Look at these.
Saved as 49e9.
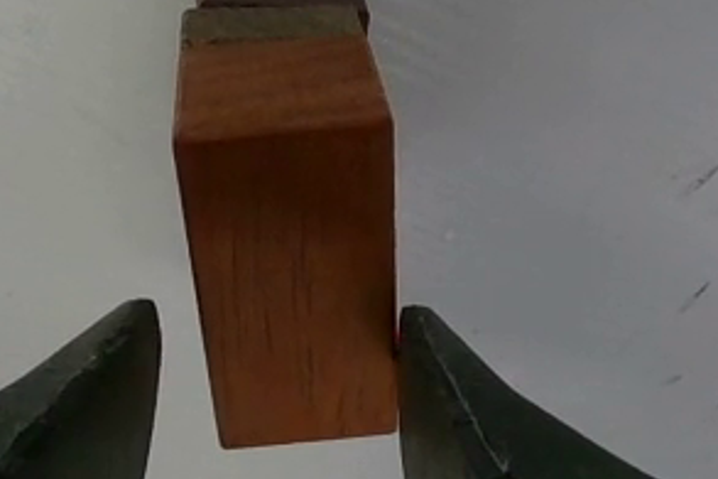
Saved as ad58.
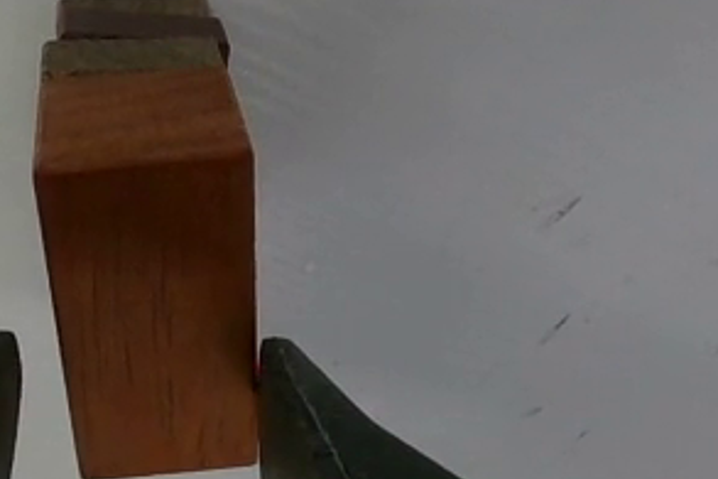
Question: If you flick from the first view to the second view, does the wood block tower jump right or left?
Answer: Left.

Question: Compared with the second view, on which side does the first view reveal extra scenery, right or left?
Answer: Left.

